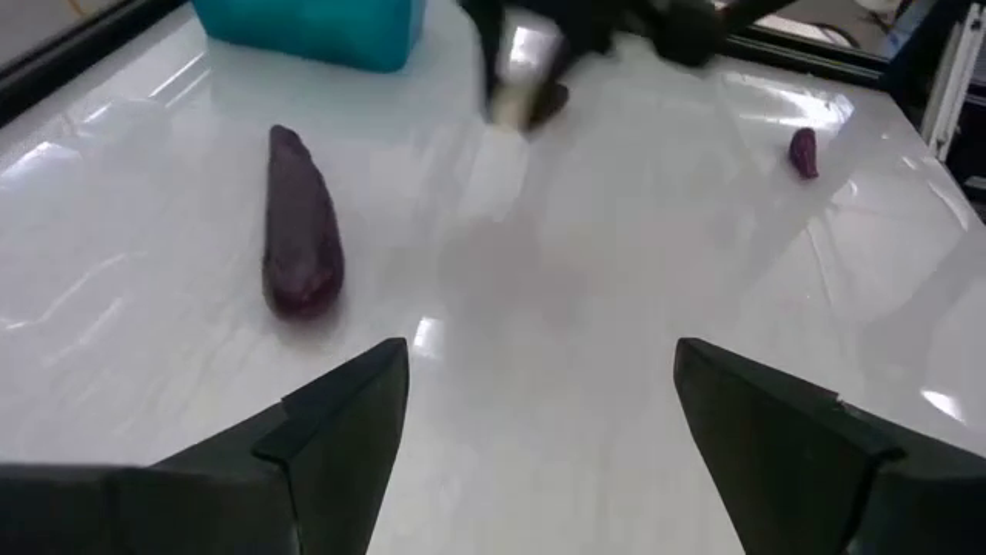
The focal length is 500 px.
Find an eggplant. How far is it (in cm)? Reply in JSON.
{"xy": [302, 247], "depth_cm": 25.2}
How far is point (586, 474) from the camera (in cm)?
23.5
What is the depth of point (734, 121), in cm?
47.1
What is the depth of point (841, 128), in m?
0.496
